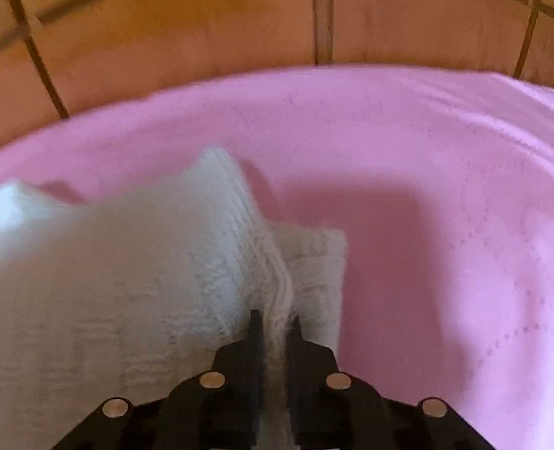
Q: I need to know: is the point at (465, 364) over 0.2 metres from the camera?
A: nope
